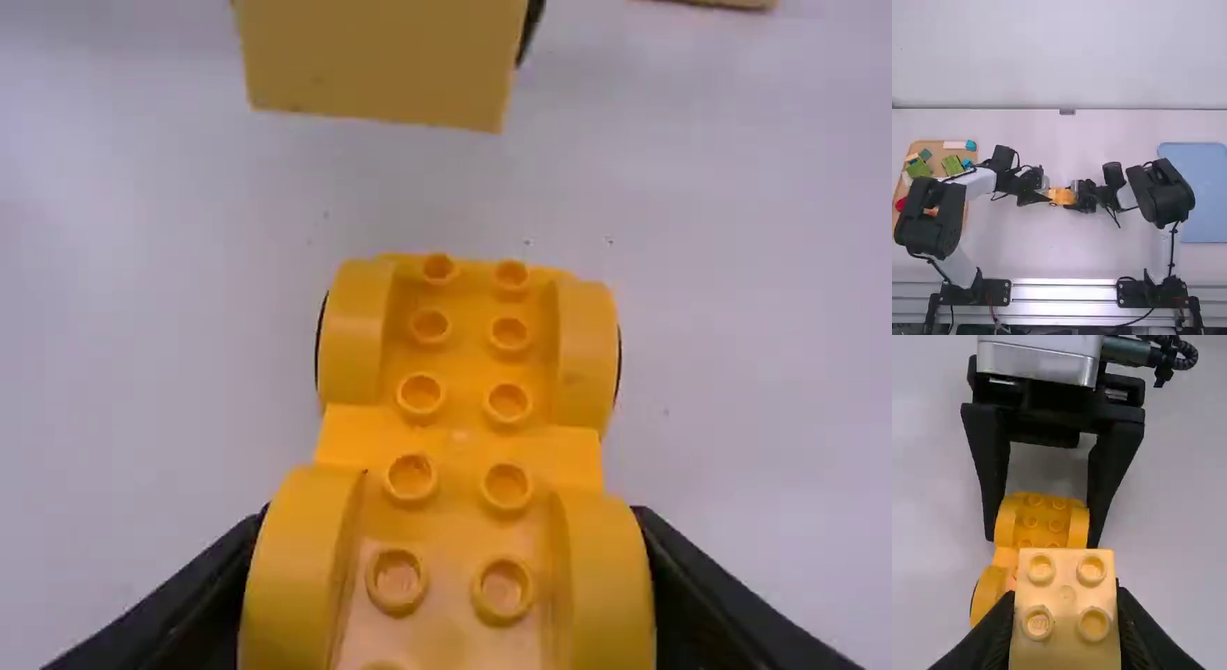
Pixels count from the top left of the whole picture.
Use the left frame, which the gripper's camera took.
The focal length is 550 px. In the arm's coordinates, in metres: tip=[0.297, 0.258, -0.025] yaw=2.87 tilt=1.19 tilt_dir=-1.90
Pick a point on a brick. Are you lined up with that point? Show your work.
Brick: pixel (375, 64)
Where the gripper would land if lowered vertically: (451, 542)
Error right in the picture ~ -0.018 m
Error up in the picture ~ 0.029 m
Picture right, in the arm's axes = (cos(yaw), sin(yaw)) = (cos(2.87), sin(2.87)) = (-0.963, 0.268)
Picture up, in the arm's axes = (-sin(yaw), cos(yaw)) = (-0.268, -0.963)
Move = error right * picture right + error up * picture up = -0.018 * (-0.963, 0.268) + 0.029 * (-0.268, -0.963) = (0.010, -0.033) m
Goal = tip + move = (0.297, 0.258) + (0.010, -0.033) = (0.307, 0.225) m
Distance to move = sqrt(0.010**2 + (-0.033)**2) = 0.034 m
Lined up (within 0.02 m)? 0.034 >= 0.02, so no
